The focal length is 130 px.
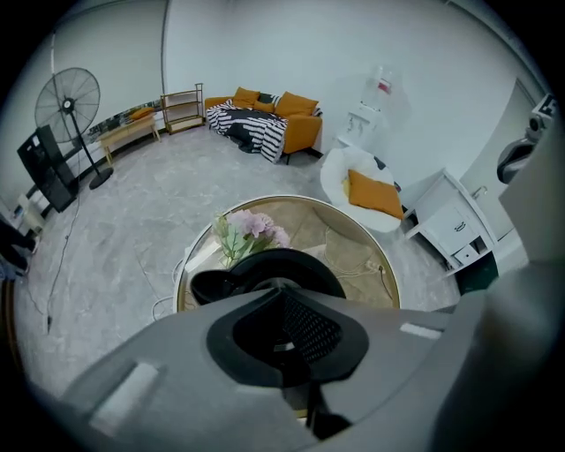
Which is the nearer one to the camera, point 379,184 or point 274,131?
point 379,184

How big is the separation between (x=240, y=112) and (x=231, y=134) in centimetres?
34.0

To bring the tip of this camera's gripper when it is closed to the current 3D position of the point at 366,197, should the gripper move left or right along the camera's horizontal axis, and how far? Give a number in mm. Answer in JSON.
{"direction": "right", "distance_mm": 702}

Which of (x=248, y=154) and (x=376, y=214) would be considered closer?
(x=376, y=214)

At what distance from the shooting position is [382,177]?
3.768 ft

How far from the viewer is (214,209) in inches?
36.40

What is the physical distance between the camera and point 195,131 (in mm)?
1876

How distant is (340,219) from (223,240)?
1.292 ft

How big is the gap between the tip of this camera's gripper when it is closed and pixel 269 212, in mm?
339

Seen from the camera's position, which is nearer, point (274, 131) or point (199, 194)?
point (199, 194)

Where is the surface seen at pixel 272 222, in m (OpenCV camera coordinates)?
(-0.021, 0.001, 0.302)

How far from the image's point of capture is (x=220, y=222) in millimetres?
273

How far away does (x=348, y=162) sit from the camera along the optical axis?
1101mm

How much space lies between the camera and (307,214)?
1.538ft

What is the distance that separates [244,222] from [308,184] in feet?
3.996

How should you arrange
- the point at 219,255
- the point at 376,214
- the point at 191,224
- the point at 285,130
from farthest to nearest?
the point at 285,130, the point at 376,214, the point at 191,224, the point at 219,255

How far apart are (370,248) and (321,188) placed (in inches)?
26.15

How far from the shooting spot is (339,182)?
3.357 ft

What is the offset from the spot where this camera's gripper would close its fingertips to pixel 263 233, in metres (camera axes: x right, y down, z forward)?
(-0.045, -0.030, 0.164)

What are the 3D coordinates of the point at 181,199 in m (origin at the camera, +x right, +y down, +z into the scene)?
(-0.808, -0.183, 0.919)

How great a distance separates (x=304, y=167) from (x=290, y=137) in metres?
0.423

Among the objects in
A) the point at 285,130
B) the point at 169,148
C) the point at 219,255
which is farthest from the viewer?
the point at 169,148

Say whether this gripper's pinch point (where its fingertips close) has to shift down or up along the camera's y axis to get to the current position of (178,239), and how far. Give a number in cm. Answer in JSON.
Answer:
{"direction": "down", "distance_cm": 5.8}

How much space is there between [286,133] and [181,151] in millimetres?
1372

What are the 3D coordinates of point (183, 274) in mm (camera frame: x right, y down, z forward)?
(-218, 117, 244)

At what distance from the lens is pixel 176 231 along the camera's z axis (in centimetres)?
75.7

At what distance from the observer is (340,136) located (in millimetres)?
1196
